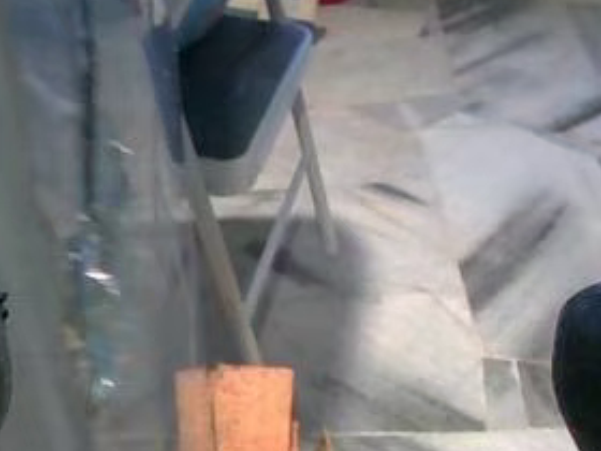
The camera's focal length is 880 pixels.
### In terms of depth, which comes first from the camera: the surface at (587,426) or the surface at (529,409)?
the surface at (587,426)

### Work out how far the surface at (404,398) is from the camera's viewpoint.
~1.150 metres

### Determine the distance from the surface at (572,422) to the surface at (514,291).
~1.268 metres

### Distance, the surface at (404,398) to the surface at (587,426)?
~1.073 metres

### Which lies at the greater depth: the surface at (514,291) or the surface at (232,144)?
the surface at (514,291)

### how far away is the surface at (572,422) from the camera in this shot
~0.108 metres

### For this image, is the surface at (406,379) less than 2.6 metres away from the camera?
yes

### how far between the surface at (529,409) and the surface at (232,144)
~0.546 metres

